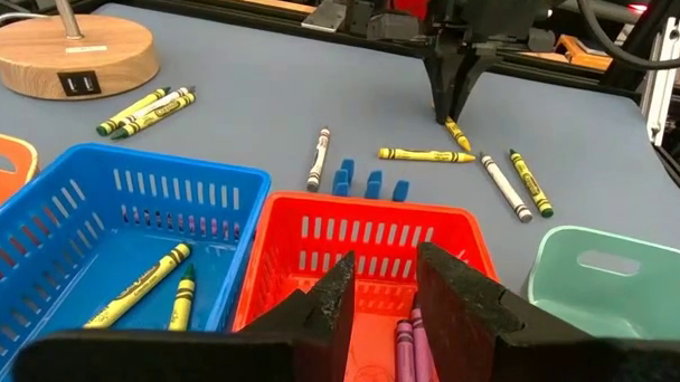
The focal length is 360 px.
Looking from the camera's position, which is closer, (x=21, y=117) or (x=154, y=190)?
(x=154, y=190)

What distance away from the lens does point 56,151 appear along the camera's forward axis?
0.281m

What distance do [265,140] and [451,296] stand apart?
0.895 ft

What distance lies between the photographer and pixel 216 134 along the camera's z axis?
1.056 feet

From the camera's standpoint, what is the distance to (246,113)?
1.156ft

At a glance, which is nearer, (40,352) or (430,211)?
(40,352)

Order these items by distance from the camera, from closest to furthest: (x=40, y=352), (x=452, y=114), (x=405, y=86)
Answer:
(x=40, y=352), (x=452, y=114), (x=405, y=86)

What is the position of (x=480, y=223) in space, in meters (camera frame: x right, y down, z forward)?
(0.107, 0.025, 0.275)

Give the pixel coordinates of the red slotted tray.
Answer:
(364,232)

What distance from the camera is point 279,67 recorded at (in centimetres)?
43.5

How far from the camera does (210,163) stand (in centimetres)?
20.4

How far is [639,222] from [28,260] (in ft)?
1.384

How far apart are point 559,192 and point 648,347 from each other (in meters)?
0.328

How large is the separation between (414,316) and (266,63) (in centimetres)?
35.3

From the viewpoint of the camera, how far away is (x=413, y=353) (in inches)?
7.31

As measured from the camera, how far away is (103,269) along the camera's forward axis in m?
0.206

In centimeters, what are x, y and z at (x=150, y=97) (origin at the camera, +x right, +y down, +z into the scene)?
(-17.8, -8.8, 34.2)

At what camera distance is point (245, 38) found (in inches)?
19.09
